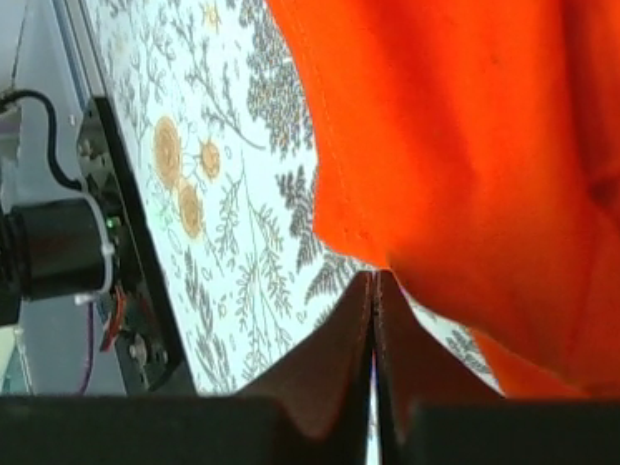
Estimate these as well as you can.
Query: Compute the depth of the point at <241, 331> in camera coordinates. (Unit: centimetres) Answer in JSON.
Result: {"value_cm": 31.4}
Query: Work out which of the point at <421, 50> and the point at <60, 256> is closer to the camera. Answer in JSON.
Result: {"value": "point at <421, 50>"}
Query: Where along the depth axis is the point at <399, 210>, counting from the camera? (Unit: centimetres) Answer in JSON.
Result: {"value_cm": 14.7}
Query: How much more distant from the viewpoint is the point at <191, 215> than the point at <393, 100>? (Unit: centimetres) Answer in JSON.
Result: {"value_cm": 20.0}
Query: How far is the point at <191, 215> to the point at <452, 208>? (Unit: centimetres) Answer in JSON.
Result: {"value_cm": 22.6}
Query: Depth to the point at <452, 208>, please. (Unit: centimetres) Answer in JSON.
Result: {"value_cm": 14.1}
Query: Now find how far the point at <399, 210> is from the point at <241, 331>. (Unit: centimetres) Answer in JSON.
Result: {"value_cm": 18.2}
